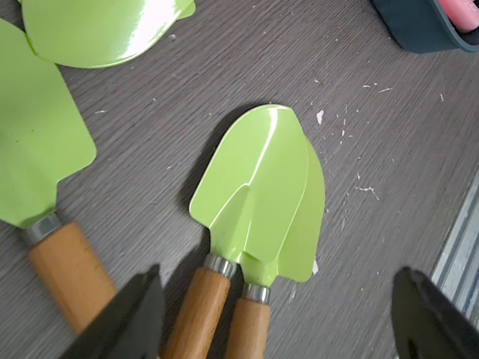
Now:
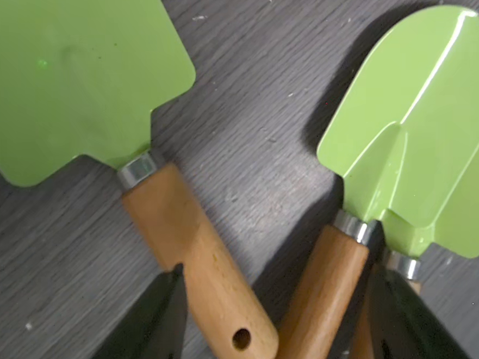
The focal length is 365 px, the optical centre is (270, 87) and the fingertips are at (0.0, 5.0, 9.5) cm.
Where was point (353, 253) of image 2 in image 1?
[219, 284]
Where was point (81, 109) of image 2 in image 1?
out of view
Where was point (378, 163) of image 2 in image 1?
[234, 216]
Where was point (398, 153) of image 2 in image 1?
[248, 207]
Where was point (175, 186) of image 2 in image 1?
[77, 237]
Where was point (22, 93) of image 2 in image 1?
out of view
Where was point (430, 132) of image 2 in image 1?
[269, 191]
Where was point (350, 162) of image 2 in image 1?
[214, 216]
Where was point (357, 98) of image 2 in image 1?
[216, 168]
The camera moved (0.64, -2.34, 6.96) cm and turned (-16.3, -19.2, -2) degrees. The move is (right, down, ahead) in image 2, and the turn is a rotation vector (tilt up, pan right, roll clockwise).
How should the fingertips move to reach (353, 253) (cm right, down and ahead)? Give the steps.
Match in image 1: (219, 284)
Lens distortion: small
Without the rotation = (219, 284) rotated by (16.3, 19.2, 2) degrees = (338, 166)
Disparity in y = 166 - 253 = -87 px
Pixels from centre = 166 - 87 = 79 px
Depth = (focal length * move down - pixels from centre * move ahead) / disparity = (365 * (-2.34) - 79 * 6.96) / (-87) = (-854.1 - 549.84) / (-87) = -1403.94 / (-87) = 16.1 cm
Right of the camera ~ 3.7 cm
Down from the camera ~ 6.9 cm
Offset = (right, down, depth) - fingertips = (3.7, 6.9, 16.1) - (0.0, 5.0, 9.5) = (3.7, 1.9, 6.6) cm
Between the fingers? no
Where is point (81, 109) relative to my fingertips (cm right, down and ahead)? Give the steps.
Match in image 1: out of view, so can't triangulate
Depth ~ 12.9 cm
Right of the camera = (x - centre x) * depth / focal length = (81 - 270) * 12.9 / 365 = -6.7 cm
Down from the camera = (y - centre y) * depth / focal length = (109 - 87) * 12.9 / 365 = 0.8 cm
Offset = (right, down, depth) - fingertips = (-6.7, 0.8, 12.9) - (0.0, 5.0, 9.5) = (-6.7, -4.2, 3.4) cm
Between the fingers? no
